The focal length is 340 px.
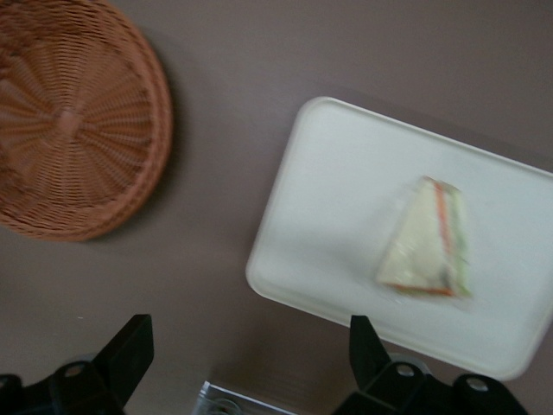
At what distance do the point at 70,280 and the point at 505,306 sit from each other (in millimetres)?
582

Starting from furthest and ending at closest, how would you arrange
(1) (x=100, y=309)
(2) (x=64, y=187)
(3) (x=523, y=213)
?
(1) (x=100, y=309) → (2) (x=64, y=187) → (3) (x=523, y=213)

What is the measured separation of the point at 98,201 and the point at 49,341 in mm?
235

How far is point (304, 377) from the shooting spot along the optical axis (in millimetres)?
463

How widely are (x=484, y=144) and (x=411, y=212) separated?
0.116m

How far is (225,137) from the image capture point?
425 mm

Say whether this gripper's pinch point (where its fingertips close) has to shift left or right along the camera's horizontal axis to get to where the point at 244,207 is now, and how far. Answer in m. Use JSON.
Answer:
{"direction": "left", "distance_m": 0.033}

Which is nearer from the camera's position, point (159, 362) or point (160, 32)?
point (160, 32)

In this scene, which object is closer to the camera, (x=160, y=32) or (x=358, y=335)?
(x=358, y=335)

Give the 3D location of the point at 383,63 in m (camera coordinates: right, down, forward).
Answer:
(0.124, -0.176, 0.396)

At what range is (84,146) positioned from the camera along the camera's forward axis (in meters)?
0.429

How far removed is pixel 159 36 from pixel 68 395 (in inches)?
16.82

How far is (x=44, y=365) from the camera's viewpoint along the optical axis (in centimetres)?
49.4

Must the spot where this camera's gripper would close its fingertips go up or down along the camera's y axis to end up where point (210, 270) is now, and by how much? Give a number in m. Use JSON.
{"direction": "down", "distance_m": 0.026}

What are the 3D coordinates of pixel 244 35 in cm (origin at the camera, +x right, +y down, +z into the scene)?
(-4.2, -21.4, 40.6)

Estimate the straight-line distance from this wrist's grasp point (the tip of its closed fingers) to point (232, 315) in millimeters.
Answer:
313

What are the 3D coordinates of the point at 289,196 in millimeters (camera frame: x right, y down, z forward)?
(14, -19, 425)

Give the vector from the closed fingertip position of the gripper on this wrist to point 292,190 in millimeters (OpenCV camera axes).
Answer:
(29, -79, 260)

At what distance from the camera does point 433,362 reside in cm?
43.9

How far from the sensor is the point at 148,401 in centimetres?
48.9

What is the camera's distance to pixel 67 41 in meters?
0.414

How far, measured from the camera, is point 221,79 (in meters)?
0.415

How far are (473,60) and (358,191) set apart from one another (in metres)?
0.199

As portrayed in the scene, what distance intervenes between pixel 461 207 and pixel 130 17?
47.0 centimetres

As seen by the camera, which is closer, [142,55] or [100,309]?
[142,55]

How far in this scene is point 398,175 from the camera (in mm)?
409

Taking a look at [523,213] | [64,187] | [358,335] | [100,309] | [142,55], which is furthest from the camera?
[100,309]
